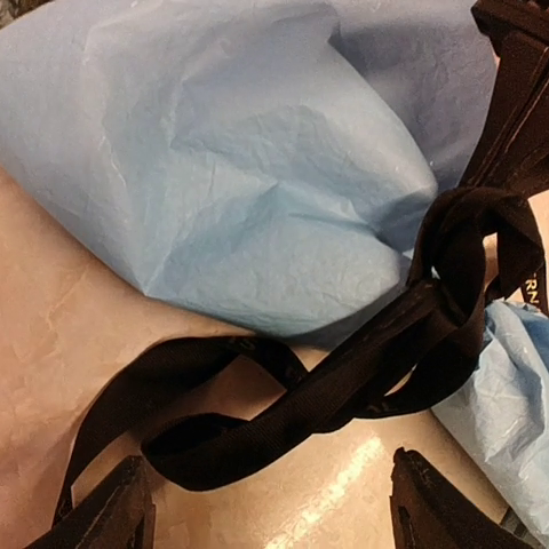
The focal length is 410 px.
Which half of the picture (right or left) would you mask so that the knot at (454, 246) disappears? -> right
Suppose the knot at (454, 246) and a cup placed at the exact middle of the image trade positions. Which way does the knot at (454, 246) travel, right or left? -> left
